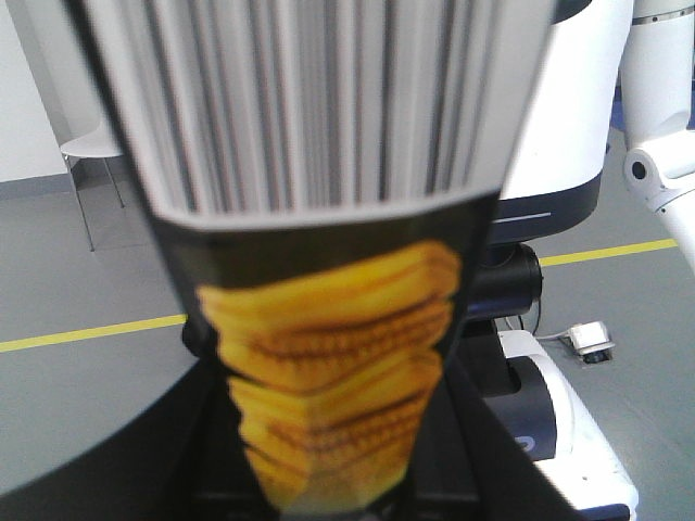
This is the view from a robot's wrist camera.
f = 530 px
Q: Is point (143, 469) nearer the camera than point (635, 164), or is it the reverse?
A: Point (143, 469)
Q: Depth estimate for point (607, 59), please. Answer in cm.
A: About 58.7 cm
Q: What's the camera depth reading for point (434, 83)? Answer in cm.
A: About 5.3 cm
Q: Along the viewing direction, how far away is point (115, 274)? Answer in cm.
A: About 229.2 cm
